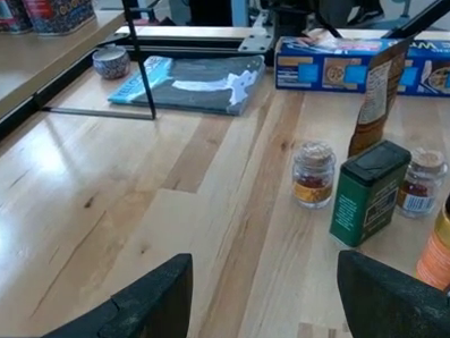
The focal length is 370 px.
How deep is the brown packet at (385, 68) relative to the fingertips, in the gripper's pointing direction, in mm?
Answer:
302 mm.
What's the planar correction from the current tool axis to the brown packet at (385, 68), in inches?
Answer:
5.9 in to the right, 2.3 in up.
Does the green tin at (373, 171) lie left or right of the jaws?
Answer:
Right.
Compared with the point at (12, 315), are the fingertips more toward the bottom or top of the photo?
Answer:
Top.
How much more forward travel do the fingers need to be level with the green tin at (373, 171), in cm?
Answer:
18.2 cm.
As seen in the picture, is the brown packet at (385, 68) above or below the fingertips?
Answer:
Above.
